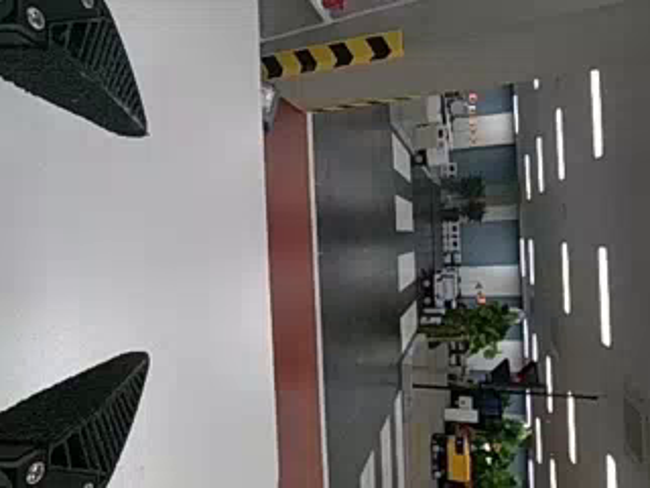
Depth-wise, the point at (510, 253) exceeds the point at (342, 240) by 6.96 meters.
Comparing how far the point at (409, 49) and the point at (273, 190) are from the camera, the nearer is the point at (409, 49).
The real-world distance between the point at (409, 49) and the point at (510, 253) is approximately 9.78 meters.
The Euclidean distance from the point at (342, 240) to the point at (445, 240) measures 7.89 meters.
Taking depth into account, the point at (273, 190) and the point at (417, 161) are 7.07 meters apart.
